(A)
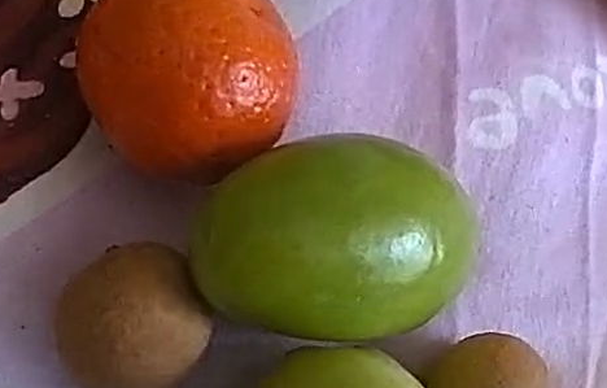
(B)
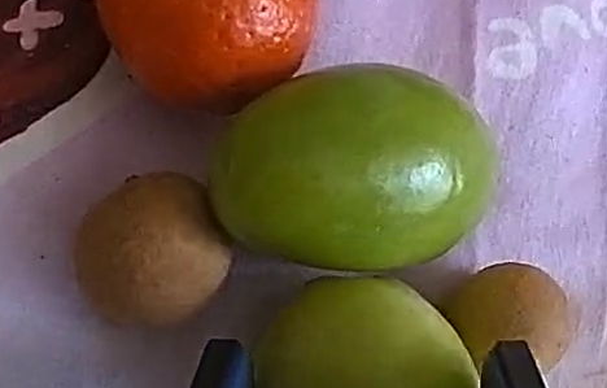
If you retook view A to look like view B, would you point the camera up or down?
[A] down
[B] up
[A] down
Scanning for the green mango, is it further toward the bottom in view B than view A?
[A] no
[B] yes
[A] no
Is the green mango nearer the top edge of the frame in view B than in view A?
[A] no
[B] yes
[B] yes
